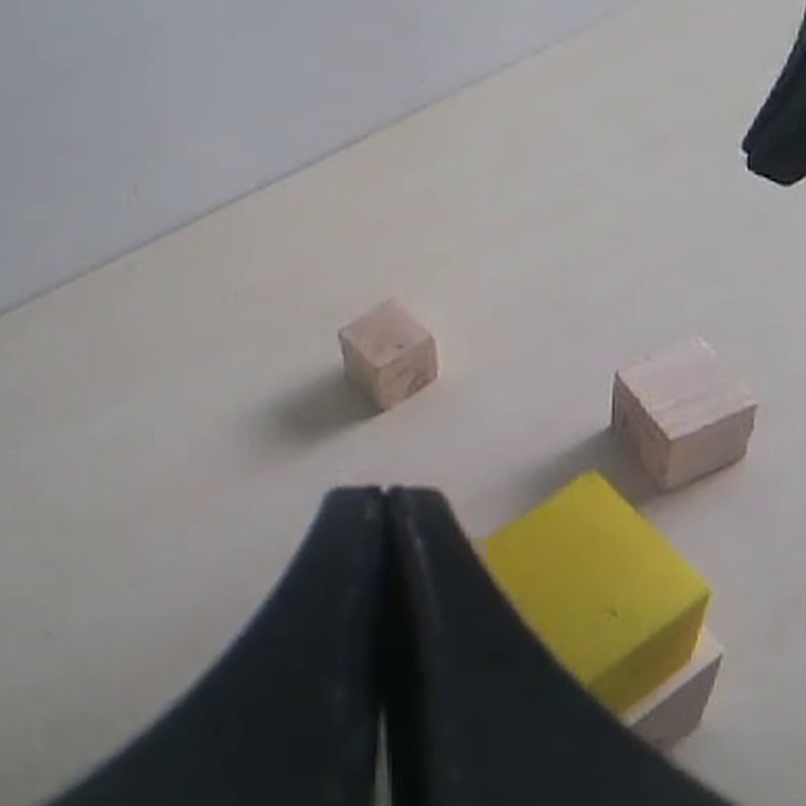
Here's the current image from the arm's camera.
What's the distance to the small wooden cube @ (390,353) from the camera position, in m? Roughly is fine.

0.56 m

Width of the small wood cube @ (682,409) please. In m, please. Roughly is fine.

0.07 m

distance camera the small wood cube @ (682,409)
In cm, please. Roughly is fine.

50 cm

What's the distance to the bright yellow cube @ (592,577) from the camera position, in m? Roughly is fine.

0.35 m

